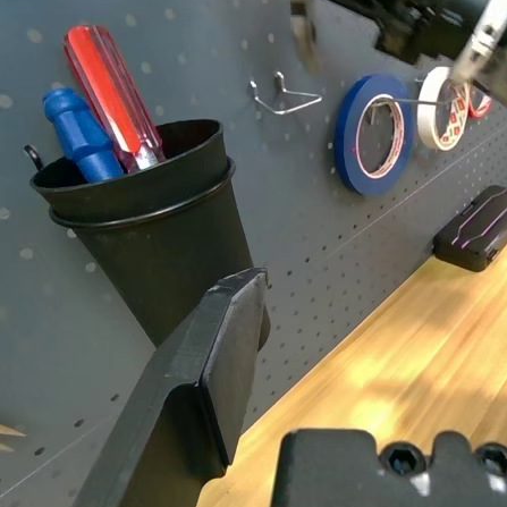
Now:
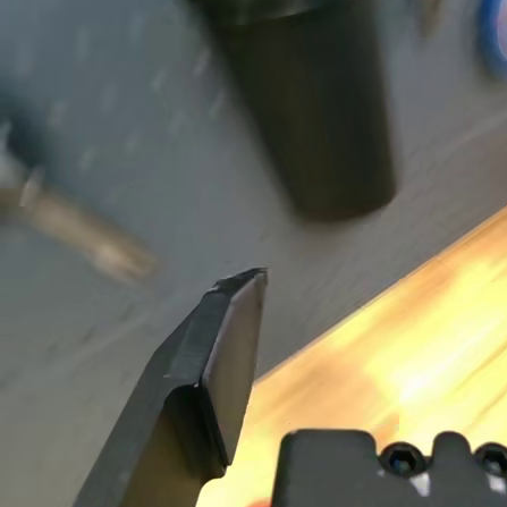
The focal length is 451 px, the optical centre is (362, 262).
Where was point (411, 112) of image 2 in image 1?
[283, 236]
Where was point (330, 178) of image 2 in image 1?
hidden
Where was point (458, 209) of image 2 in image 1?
[340, 309]
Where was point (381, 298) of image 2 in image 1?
[274, 406]
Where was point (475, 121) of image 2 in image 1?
[345, 233]
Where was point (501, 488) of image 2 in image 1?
on the gripper
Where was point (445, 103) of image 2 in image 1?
[314, 223]
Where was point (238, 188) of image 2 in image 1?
[116, 331]
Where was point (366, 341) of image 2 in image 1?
[262, 454]
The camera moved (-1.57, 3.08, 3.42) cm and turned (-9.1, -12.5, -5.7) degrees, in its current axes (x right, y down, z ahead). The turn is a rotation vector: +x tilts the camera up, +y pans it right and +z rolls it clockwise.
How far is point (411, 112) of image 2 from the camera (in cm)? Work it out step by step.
Same point in image 1: (283, 236)
Lens distortion: small
With the camera's turn undone = (283, 236) rotated by (9.1, 12.5, 5.7) degrees = (388, 161)
Shift in y = 161 − 112 = 49 px
Pixels from centre = 161 − 262 = -101 px
Depth = (focal length × move down − pixels from centre × move ahead) / shift = (451 × 3.08 − (-101) × 3.42) / 49 = (1389.08 − (-345.42)) / 49 = 1734.5 / 49 = 35.4 cm
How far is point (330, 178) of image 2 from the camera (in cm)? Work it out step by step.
Same point in image 1: hidden, so can't triangulate
Depth by eye ≈ 20.3 cm
